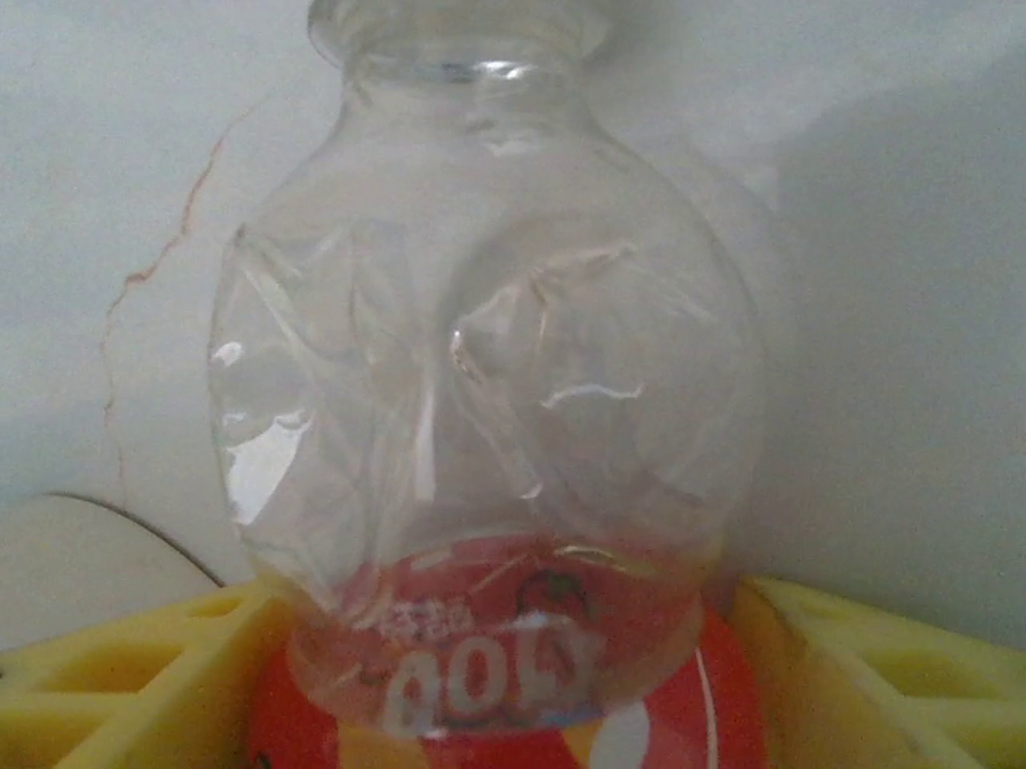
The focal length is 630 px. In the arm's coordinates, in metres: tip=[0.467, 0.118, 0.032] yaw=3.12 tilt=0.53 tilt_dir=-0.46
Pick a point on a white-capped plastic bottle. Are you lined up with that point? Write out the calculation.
White-capped plastic bottle: pixel (486, 351)
Where the gripper would land: (518, 609)
Error right in the image ≈ -0.006 m
Error up in the image ≈ 0.039 m
Image right, in the arm's axes = (cos(yaw), sin(yaw)) = (cos(3.12), sin(3.12)) = (-1.000, 0.022)
Image up, in the arm's axes = (-sin(yaw), cos(yaw)) = (-0.022, -1.000)
Move = error right × image right + error up × image up = -0.006 × (-1.000, 0.022) + 0.039 × (-0.022, -1.000) = (0.005, -0.039) m
Goal = tip + move = (0.467, 0.118) + (0.005, -0.039) = (0.472, 0.079) m
Distance to move = √(0.005² + (-0.039)²) = 0.039 m
Lined up (within 0.02 m)? 0.039 ≥ 0.02, so no
